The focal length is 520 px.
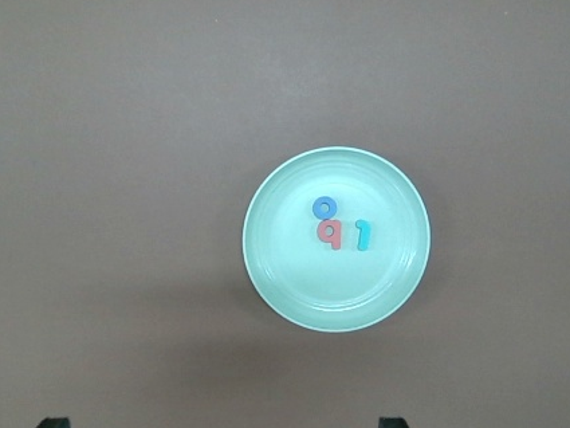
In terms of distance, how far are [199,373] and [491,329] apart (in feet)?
1.09

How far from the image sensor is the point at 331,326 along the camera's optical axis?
55.8cm

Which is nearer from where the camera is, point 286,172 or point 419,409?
point 286,172

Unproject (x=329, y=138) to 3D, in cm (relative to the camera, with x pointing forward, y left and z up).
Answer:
(56.4, -4.7, 8.0)

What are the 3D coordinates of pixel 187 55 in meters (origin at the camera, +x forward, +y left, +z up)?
(0.552, 0.104, 0.168)

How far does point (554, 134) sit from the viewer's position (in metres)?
0.57

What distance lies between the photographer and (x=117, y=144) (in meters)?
0.56

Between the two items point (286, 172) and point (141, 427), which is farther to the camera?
point (141, 427)

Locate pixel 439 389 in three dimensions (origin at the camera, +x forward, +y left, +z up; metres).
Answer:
(0.591, -0.175, -0.200)

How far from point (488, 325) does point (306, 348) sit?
20.5 centimetres

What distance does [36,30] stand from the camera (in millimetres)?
546

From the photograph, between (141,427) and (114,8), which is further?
(141,427)

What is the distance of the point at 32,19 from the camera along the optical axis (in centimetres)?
54.5

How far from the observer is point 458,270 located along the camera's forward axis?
580 mm

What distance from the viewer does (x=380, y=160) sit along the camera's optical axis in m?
0.54

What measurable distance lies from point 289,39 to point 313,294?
10.75 inches

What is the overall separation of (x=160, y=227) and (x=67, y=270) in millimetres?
117

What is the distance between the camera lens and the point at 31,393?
1.903 feet

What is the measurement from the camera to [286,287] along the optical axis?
563 mm

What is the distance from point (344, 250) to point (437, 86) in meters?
0.20

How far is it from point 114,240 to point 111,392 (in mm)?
177
